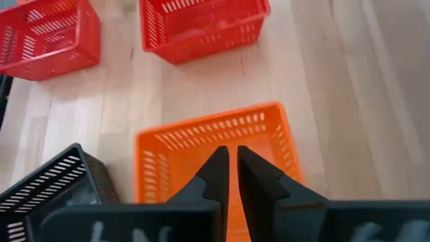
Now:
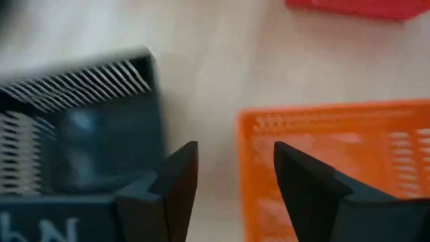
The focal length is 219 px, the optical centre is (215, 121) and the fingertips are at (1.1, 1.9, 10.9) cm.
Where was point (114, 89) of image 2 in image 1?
[65, 177]
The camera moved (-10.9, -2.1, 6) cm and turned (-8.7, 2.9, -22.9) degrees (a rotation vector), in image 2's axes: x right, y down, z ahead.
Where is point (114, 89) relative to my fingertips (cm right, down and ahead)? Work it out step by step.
Match in image 1: (65, 177)
Lens distortion: small
With the camera's turn undone = (65, 177) rotated by (8.7, -2.9, 22.9) degrees = (46, 79)
Parallax in x = 46 - 114 = -68 px
Pixels from centre = 46 - 215 = -169 px
Depth = (focal length × move right - pixels from centre × move ahead) / parallax = (219 × (-10.9) - (-169) × 6) / (-68) = (-2387.1 - (-1014)) / (-68) = -1373.1 / (-68) = 20.2 cm
Right of the camera = (x - centre x) × depth / focal length = (114 - 215) × 20.2 / 219 = -9.3 cm
Down from the camera = (y - centre y) × depth / focal length = (89 - 121) × 20.2 / 219 = -3.0 cm
From the fingertips = (right, down, depth) - fingertips = (-9.3, -3.0, 20.2) - (1.1, 1.9, 10.9) = (-10.4, -4.9, 9.3) cm
If I closed now, would that point be between the fingertips? no
